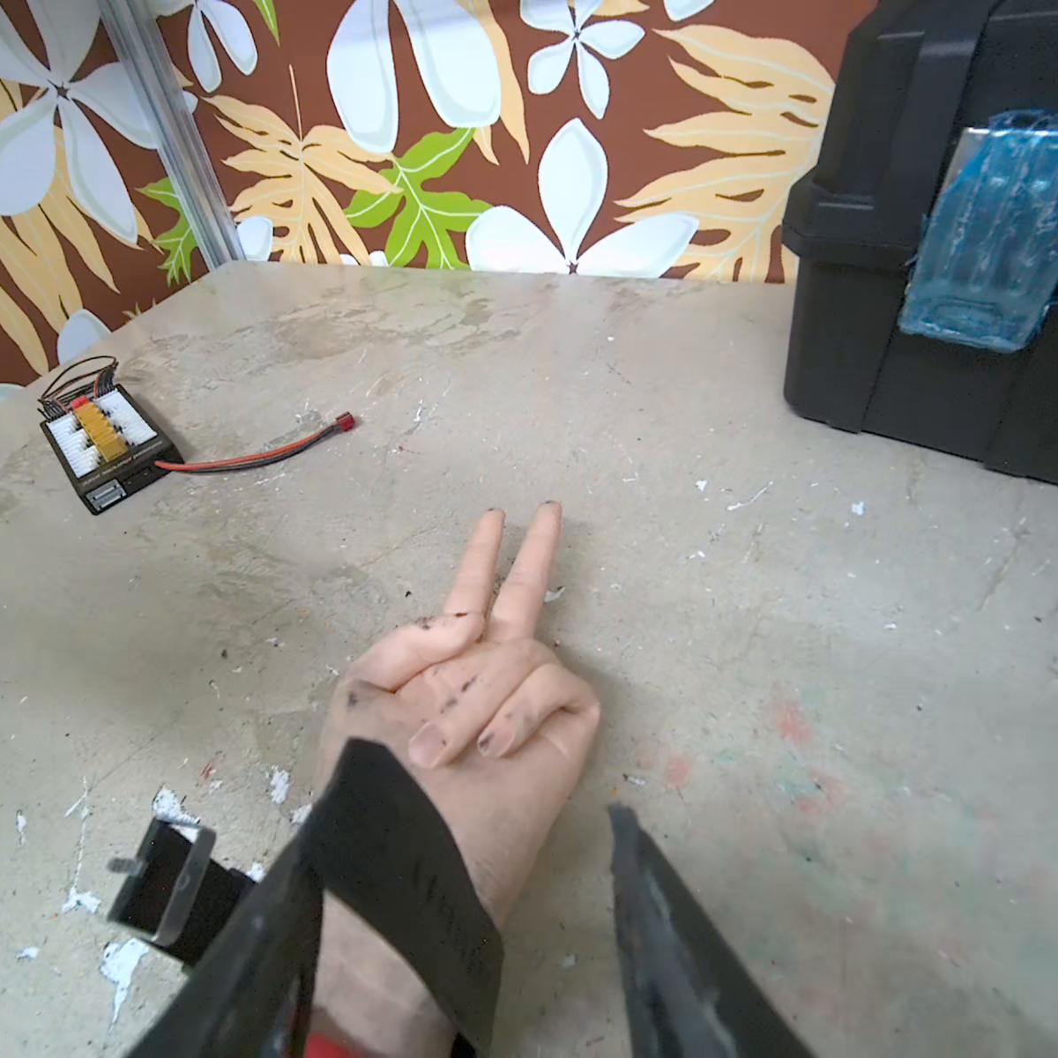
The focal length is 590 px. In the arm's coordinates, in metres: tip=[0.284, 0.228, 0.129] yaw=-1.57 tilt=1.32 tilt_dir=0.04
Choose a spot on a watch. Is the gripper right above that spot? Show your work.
Watch: at (409, 860)
Where the gripper would land: (539, 1044)
Error right in the picture ≈ -0.011 m
Error up in the picture ≈ 0.005 m
Picture right, in the arm's axes = (cos(yaw), sin(yaw)) = (cos(-1.57), sin(-1.57)) = (0.001, -1.000)
Picture up, in the arm's axes = (-sin(yaw), cos(yaw)) = (1.000, 0.001)
Move = error right × picture right + error up × picture up = -0.011 × (0.001, -1.000) + 0.005 × (1.000, 0.001) = (0.005, 0.011) m
Goal = tip + move = (0.284, 0.228) + (0.005, 0.011) = (0.289, 0.239) m
Distance to move = √(0.005² + 0.011²) = 0.012 m
Lined up (within 0.02 m)? 0.012 < 0.02, so yes
